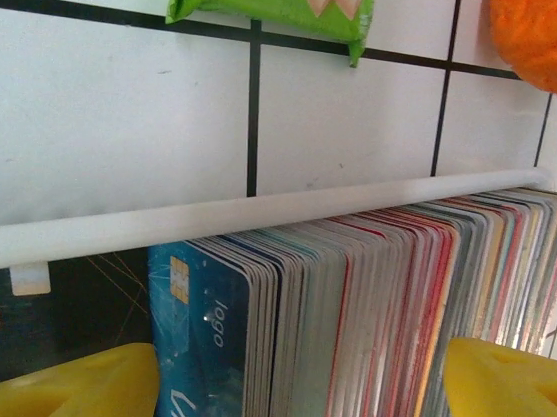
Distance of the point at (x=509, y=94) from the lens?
I'd estimate 20.8cm.
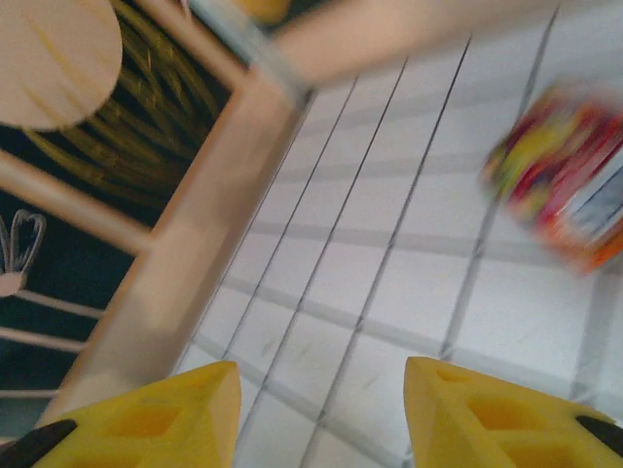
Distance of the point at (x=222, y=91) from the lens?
I'd estimate 71.7cm.
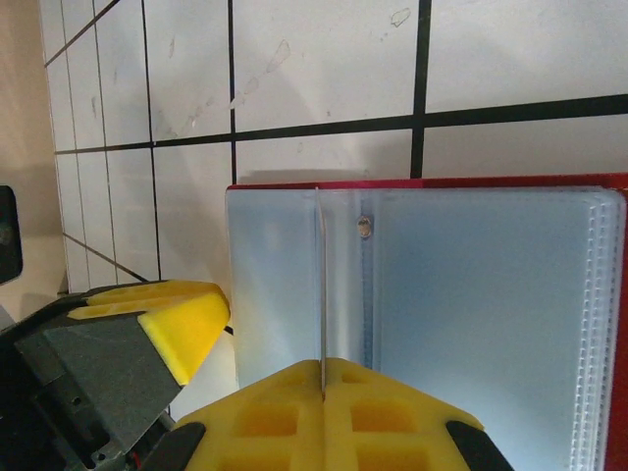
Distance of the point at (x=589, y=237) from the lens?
I'd estimate 7.7cm.
